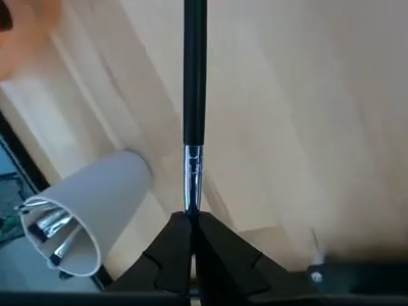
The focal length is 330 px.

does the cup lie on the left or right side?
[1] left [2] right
1

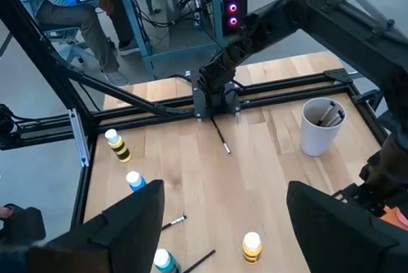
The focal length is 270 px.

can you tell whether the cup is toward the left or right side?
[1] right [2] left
1

